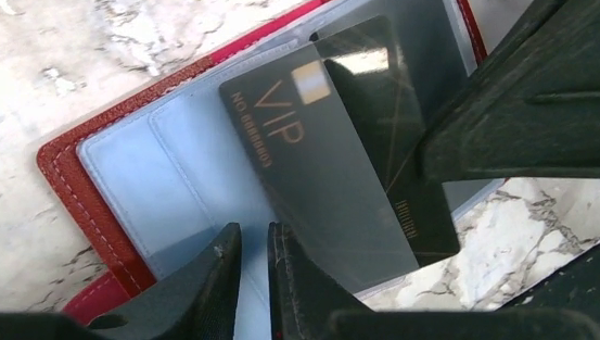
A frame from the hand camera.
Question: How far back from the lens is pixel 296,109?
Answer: 145 mm

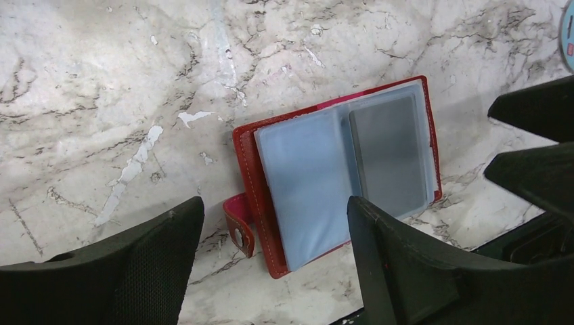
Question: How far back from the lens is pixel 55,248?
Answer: 152 mm

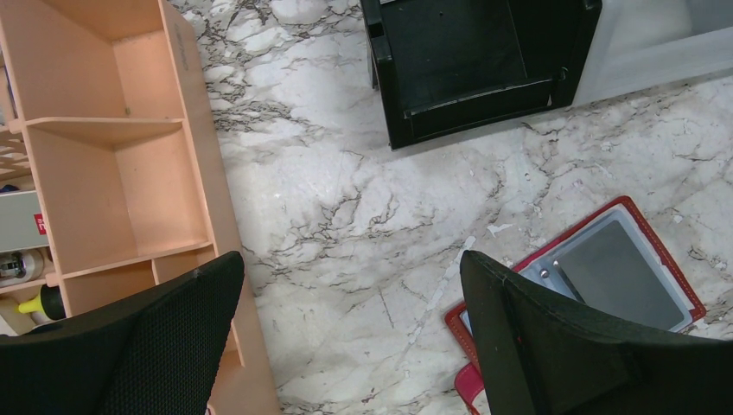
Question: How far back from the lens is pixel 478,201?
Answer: 271 mm

